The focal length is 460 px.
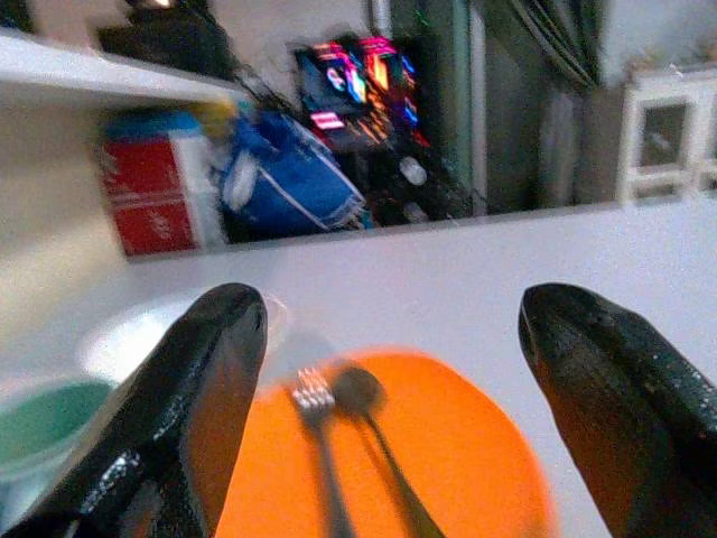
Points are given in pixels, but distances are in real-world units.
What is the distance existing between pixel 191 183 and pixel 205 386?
85.1 cm

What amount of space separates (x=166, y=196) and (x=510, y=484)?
2.565 ft

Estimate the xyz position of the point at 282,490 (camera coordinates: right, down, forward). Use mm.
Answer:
(-44, 132, 262)

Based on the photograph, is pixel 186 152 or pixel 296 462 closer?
pixel 296 462

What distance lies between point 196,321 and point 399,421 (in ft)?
0.83

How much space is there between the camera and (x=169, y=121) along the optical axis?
2.761ft

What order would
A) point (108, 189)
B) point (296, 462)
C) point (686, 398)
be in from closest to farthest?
point (686, 398), point (296, 462), point (108, 189)

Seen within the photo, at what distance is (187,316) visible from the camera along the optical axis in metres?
0.08

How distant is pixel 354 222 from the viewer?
3.069ft

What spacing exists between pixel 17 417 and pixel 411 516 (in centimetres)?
23.8

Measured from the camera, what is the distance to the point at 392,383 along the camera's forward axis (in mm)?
339

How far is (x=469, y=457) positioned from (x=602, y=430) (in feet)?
0.69

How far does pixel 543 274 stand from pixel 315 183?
513mm

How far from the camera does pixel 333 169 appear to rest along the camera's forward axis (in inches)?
36.23

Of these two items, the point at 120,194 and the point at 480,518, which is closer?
the point at 480,518

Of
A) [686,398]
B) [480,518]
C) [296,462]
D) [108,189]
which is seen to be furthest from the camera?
[108,189]

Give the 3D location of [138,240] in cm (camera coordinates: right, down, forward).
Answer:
(-41.9, -4.4, 86.0)

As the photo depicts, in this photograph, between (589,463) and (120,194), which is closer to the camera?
(589,463)

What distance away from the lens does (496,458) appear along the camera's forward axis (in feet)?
0.85

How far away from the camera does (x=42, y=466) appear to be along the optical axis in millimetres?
226

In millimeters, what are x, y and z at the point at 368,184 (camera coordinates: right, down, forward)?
(23, -192, 1098)

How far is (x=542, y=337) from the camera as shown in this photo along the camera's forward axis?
92 mm

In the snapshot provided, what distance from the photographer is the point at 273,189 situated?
0.88 metres
